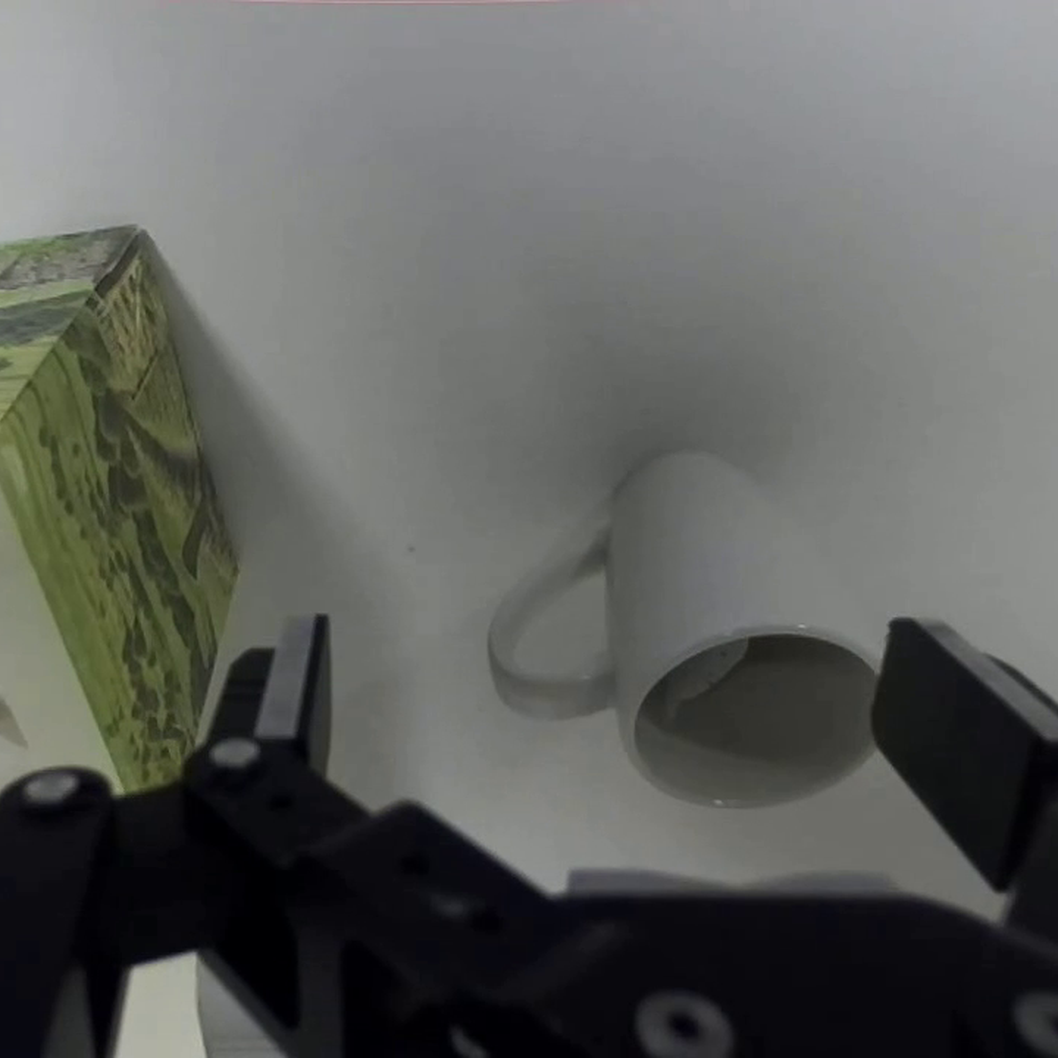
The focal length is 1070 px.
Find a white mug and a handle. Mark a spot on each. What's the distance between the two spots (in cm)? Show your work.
White mug: at (739, 670), depth ≈ 31.6 cm
Handle: at (550, 695), depth ≈ 28.9 cm
Difference in the image plane ≈ 5.9 cm
Depth difference = 31.6 − 28.9 = 2.7 cm
Straight-line distance = √(difference in the image plane² + depth difference²) = √(5.9² + 2.7²) = 6.5 cm
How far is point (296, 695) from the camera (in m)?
0.13
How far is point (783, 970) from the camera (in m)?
0.09
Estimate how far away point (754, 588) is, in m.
0.27
